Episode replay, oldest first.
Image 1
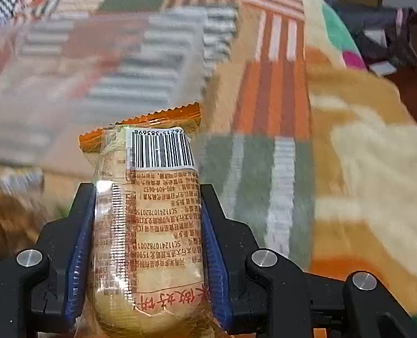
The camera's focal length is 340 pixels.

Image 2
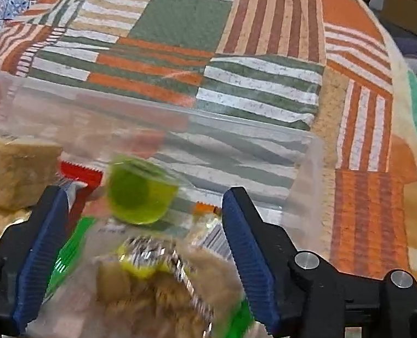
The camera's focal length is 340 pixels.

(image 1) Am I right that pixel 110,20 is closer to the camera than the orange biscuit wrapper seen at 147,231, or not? no
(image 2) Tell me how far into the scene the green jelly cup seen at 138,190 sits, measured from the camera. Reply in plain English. Close to 21.4 cm.
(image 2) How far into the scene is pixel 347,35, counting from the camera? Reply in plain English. The depth is 38.5 cm.
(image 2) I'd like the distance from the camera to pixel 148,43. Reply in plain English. Pixel 148,43 sits about 37.0 cm away.
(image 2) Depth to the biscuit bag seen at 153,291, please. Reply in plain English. 13.4 cm, roughly.
